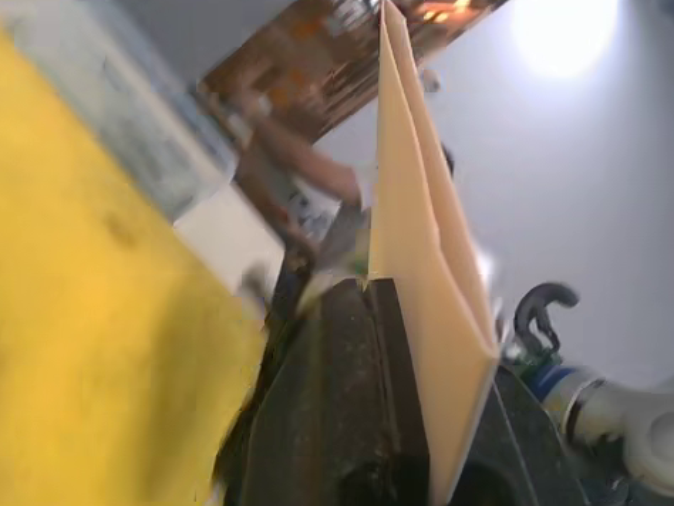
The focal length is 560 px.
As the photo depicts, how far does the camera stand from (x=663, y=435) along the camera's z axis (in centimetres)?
30.8

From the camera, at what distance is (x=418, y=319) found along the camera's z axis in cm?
6.7

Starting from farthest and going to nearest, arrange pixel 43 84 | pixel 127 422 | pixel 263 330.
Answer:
pixel 263 330 > pixel 43 84 > pixel 127 422

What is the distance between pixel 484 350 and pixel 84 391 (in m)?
0.278

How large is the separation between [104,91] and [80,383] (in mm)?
319

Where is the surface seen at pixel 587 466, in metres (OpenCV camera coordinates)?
(0.150, 0.128, 0.335)

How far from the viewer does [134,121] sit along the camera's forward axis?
0.516m

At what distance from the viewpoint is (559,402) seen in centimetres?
36.7

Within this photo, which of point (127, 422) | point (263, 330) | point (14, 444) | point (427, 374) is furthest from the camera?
point (263, 330)

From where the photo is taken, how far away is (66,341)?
0.957 feet

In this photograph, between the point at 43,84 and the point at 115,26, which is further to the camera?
the point at 115,26

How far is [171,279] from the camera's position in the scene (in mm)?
418

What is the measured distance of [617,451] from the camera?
32.2 centimetres

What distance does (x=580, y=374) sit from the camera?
38.1cm

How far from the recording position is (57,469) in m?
0.244

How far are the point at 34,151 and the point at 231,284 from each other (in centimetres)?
20.9

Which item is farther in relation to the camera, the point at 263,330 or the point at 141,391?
the point at 263,330

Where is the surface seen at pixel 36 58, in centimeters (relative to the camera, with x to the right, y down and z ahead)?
(-23.7, -15.3, 43.6)

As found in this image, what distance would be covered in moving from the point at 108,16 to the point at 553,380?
0.529 meters

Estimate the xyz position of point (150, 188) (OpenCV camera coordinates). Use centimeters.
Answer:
(-15.8, -5.5, 47.3)

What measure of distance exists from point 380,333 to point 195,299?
0.381 metres

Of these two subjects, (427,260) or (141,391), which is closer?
(427,260)
